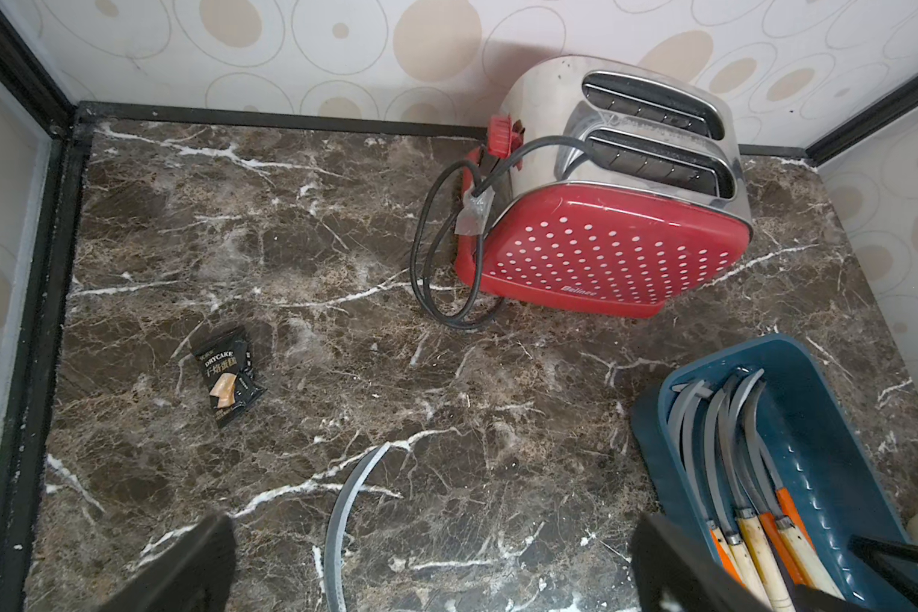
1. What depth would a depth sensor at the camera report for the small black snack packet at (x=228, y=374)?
about 38.8 cm
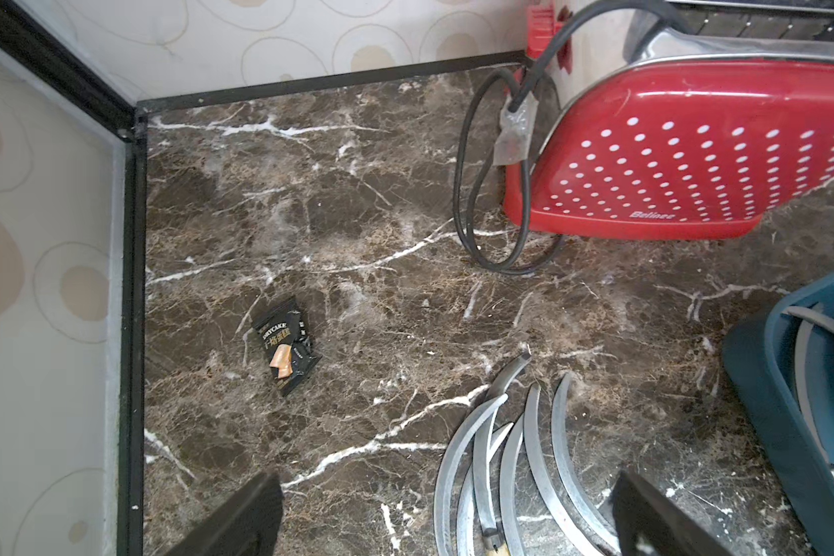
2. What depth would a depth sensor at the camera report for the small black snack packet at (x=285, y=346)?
about 33.0 cm
